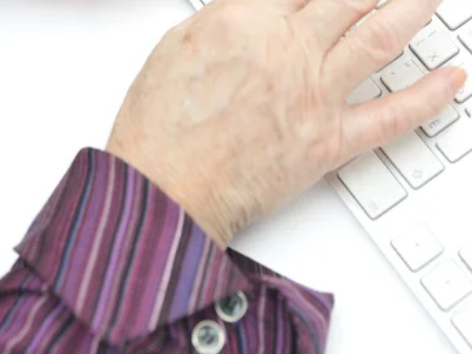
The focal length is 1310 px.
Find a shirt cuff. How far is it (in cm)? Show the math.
Location: (163, 270)
Opposite edges: (41, 212), (322, 350)
Apparent span = √((322 - 41)² + (350 - 212)²) = 313 px
Physical span ≈ 11.5 cm
Distance from the camera = focal length × physical span / apparent span = 1310 × 11.5 / 313 = 48.1 cm
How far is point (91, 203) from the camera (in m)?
0.489
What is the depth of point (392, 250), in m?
0.496
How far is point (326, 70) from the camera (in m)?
0.504
